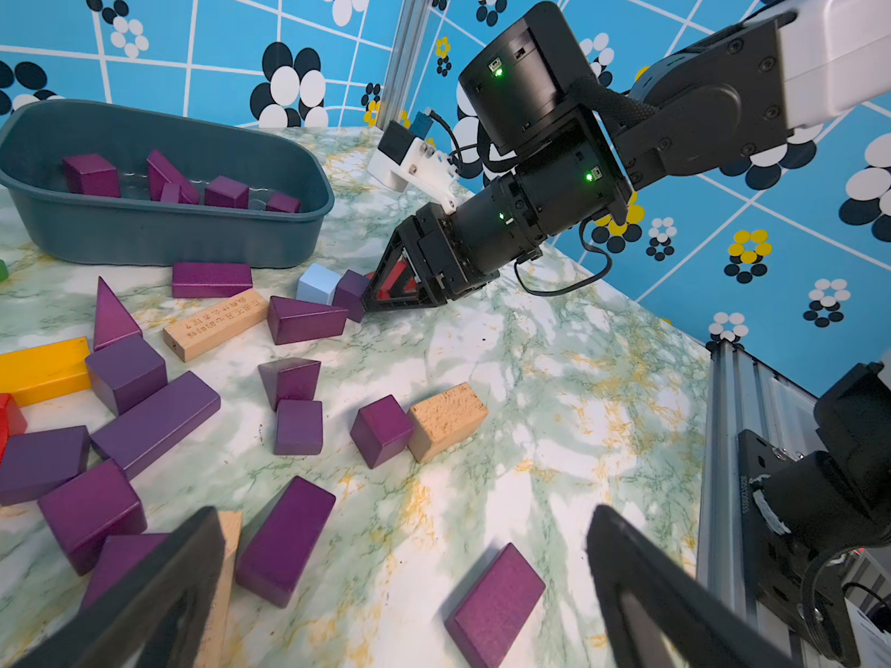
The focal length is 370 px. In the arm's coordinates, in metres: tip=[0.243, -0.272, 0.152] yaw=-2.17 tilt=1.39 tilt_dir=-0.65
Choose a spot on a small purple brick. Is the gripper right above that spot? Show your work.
Small purple brick: at (92, 509)
Spot straight below the gripper: (308, 665)
Offset right in the picture ≈ -0.110 m
Offset up in the picture ≈ 0.039 m
Picture right, in the arm's axes = (cos(yaw), sin(yaw)) = (cos(-2.17), sin(-2.17)) = (-0.564, -0.826)
Picture up, in the arm's axes = (-sin(yaw), cos(yaw)) = (0.826, -0.564)
Move = offset right × picture right + offset up × picture up = -0.110 × (-0.564, -0.826) + 0.039 × (0.826, -0.564) = (0.094, 0.069) m
Target = tip + move = (0.243, -0.272) + (0.094, 0.069) = (0.337, -0.203) m
Distance to move = √(0.094² + 0.069²) = 0.117 m
Lined up (within 0.02 m)? 0.117 ≥ 0.02, so no
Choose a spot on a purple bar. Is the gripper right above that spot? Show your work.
Purple bar: at (199, 279)
Spot straight below the gripper: (308, 665)
Offset right in the picture ≈ -0.135 m
Offset up in the picture ≈ 0.215 m
Picture right, in the arm's axes = (cos(yaw), sin(yaw)) = (cos(-2.17), sin(-2.17)) = (-0.564, -0.826)
Picture up, in the arm's axes = (-sin(yaw), cos(yaw)) = (0.826, -0.564)
Move = offset right × picture right + offset up × picture up = -0.135 × (-0.564, -0.826) + 0.215 × (0.826, -0.564) = (0.254, -0.010) m
Target = tip + move = (0.243, -0.272) + (0.254, -0.010) = (0.497, -0.282) m
Distance to move = √(0.254² + (-0.010)²) = 0.254 m
Lined up (within 0.02 m)? 0.254 ≥ 0.02, so no
